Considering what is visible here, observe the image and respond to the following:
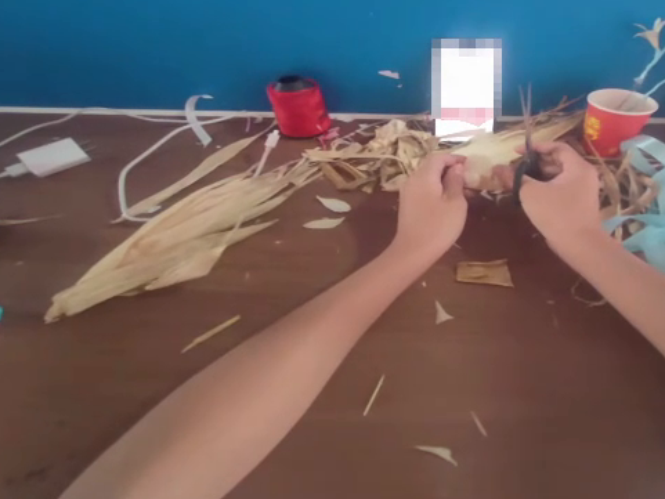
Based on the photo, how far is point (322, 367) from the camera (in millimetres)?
350

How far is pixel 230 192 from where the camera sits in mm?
465

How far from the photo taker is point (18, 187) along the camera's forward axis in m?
0.561

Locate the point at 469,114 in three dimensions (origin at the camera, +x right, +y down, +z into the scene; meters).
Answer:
(0.155, -0.201, 0.453)

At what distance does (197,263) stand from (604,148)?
441 millimetres

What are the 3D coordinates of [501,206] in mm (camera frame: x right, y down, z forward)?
(174, -54, 429)

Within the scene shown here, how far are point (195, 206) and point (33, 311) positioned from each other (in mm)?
160

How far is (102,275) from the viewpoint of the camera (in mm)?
437

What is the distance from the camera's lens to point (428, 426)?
0.332 meters

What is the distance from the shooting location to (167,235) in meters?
0.444

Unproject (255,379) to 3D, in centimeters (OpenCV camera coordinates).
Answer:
(-4.2, 10.2, 33.7)

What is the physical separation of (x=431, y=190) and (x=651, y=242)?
214mm

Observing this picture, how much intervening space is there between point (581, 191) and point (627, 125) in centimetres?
17.7

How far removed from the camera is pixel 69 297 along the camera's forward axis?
1.436 ft

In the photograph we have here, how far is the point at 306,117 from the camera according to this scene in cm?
51.0

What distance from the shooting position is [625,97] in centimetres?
39.5
